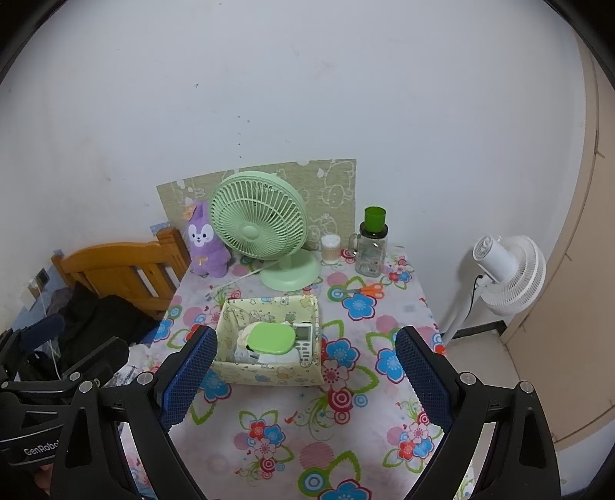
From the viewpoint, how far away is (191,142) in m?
0.53

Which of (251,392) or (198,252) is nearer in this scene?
(251,392)

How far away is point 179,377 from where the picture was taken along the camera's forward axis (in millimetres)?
76

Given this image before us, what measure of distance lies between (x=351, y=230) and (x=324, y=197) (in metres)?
0.14

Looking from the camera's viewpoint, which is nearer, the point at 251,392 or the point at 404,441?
the point at 404,441

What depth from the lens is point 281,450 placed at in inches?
12.42

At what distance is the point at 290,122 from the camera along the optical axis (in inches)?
20.15

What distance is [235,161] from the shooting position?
0.57 meters

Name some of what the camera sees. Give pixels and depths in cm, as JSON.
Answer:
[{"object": "white remote control", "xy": [306, 340], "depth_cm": 46.9}, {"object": "small pale cup", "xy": [331, 248], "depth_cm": 65.3}, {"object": "green cap", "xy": [375, 219], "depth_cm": 52.9}, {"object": "white floor fan", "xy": [507, 269], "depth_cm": 55.0}]

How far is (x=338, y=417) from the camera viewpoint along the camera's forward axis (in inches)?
14.13

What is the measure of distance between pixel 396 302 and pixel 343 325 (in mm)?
152

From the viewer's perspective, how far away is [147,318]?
0.92m

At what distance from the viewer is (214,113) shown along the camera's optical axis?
484mm

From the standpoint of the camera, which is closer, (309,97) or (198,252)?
(309,97)

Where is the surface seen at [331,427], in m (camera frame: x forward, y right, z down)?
(0.345, 0.047, 0.292)

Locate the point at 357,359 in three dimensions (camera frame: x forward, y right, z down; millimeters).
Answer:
(451, 107, 196)

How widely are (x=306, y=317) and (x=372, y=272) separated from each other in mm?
232

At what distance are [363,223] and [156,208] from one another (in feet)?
2.12
